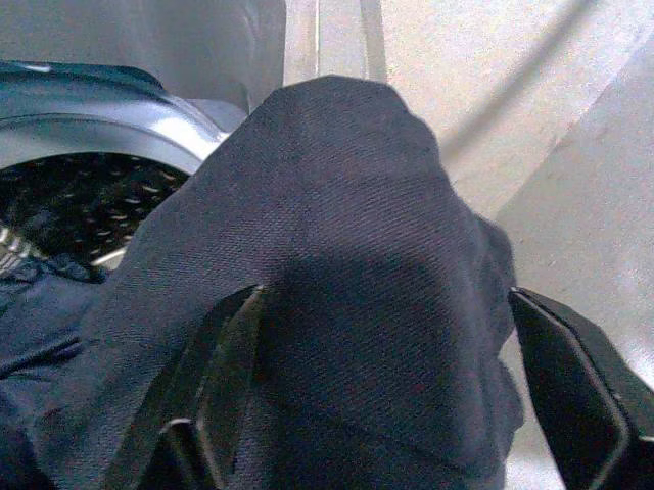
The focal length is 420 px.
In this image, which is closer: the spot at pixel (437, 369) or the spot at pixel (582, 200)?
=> spot at pixel (437, 369)
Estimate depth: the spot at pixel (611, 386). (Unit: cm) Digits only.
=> 7
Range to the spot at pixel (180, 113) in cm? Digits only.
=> 30
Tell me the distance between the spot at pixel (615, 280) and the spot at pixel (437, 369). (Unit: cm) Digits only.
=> 48
